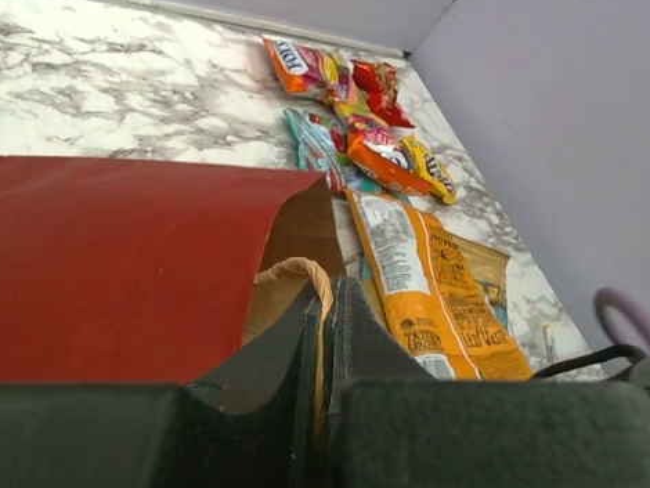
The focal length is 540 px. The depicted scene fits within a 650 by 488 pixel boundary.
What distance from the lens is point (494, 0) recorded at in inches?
36.44

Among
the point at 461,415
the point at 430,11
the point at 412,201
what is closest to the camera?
the point at 461,415

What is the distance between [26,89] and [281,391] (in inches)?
22.43

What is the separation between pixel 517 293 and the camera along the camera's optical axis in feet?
2.615

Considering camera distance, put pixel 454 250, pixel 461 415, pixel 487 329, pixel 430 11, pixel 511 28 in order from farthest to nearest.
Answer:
pixel 430 11, pixel 511 28, pixel 454 250, pixel 487 329, pixel 461 415

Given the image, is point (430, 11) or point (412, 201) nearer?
point (412, 201)

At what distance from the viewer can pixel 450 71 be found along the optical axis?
1011mm

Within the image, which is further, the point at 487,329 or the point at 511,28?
the point at 511,28

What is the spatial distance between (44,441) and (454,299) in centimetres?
62.1

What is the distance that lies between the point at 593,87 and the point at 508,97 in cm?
15.1

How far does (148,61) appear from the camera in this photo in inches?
25.40

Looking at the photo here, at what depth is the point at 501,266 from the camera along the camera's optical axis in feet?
2.409

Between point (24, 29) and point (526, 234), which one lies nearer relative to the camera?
point (24, 29)

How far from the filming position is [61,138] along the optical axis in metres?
0.526

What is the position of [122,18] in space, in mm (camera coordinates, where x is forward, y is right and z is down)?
(663, -247, -276)

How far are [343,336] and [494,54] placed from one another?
0.959m

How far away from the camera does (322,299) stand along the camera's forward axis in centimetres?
12.3

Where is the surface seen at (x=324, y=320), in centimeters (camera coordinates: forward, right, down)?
(11.1, 0.0, 1.5)

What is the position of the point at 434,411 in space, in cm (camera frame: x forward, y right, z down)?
(3.2, 0.7, 1.0)

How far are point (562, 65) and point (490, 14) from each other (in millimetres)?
175

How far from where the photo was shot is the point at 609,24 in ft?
2.568

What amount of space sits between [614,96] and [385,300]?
0.521 m

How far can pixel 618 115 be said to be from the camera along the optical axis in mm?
787
